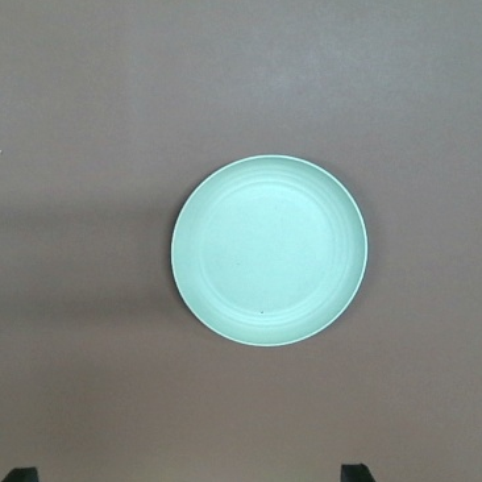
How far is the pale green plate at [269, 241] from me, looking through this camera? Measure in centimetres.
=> Looks like 60.0 centimetres.
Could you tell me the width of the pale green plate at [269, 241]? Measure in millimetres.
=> I'd put it at 226 millimetres.
